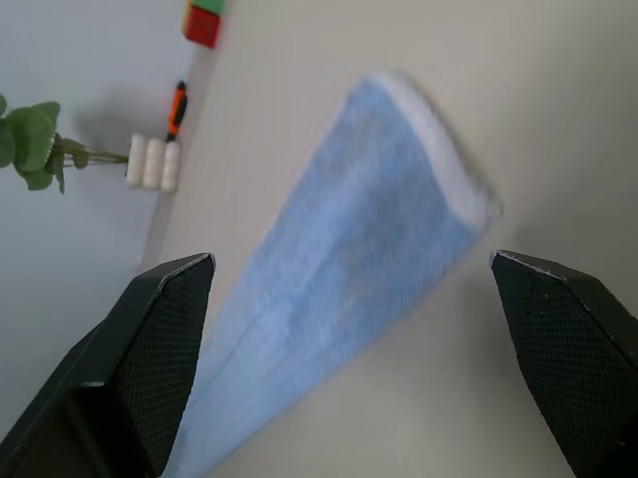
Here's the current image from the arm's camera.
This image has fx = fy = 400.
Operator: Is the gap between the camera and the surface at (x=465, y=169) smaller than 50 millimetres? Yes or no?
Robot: no
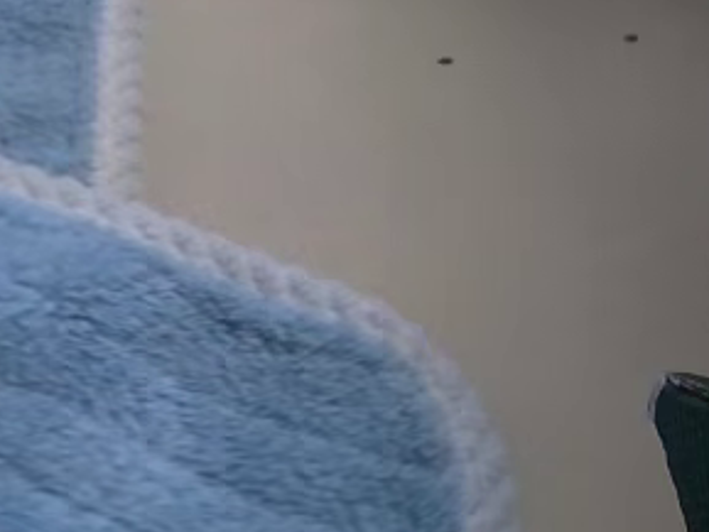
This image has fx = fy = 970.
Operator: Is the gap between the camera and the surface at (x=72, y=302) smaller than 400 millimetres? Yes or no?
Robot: yes
